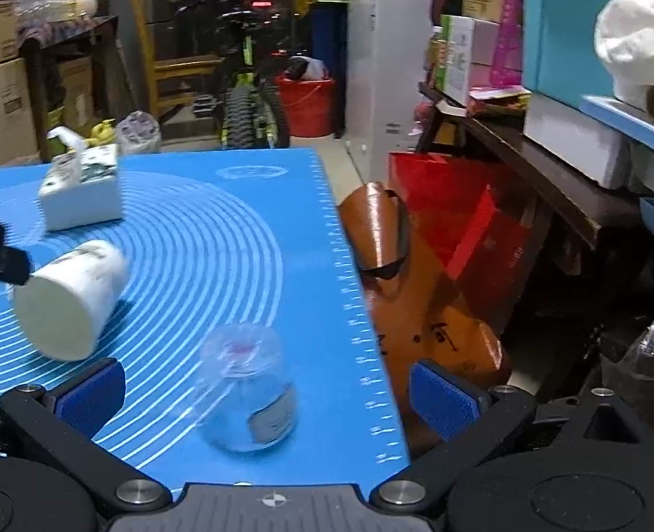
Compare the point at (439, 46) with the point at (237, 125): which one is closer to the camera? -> point at (237, 125)
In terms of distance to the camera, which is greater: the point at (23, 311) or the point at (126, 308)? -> point at (126, 308)
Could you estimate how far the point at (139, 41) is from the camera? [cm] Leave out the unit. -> 196.6
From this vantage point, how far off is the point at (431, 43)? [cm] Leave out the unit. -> 117.9
